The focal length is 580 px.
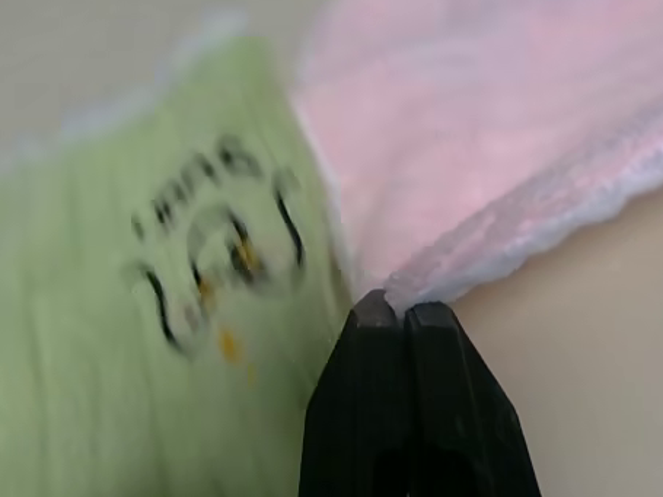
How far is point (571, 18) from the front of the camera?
183 millimetres

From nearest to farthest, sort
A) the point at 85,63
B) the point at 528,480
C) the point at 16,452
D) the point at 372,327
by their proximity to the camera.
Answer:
the point at 528,480 < the point at 372,327 < the point at 16,452 < the point at 85,63

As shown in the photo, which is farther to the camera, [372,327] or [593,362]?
[593,362]

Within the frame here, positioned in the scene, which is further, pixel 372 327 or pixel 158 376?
pixel 158 376

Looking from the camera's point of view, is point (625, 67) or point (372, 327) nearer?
point (372, 327)

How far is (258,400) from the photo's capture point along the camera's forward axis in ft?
0.43

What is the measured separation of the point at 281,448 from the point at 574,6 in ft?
0.54

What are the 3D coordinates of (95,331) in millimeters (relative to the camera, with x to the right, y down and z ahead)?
(-60, 21, 146)

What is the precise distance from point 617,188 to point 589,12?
7.5cm

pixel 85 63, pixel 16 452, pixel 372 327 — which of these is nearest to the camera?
pixel 372 327

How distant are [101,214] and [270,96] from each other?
0.196ft

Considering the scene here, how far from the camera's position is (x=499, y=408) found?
0.08 metres

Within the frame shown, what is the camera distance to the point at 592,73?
0.17 metres

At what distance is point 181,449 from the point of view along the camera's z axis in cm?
12.8

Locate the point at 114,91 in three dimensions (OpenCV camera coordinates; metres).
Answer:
(-0.098, -0.071, 0.261)

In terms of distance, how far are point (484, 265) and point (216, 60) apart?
0.10 metres

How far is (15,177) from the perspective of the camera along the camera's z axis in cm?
18.5

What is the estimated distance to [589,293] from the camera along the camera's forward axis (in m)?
0.17

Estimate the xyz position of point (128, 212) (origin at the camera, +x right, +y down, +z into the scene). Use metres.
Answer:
(-0.057, -0.010, 0.162)

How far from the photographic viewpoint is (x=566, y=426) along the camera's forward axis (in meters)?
0.15

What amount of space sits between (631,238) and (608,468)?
0.07m

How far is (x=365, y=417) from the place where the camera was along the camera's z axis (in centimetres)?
7.8

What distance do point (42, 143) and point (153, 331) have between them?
15.1cm
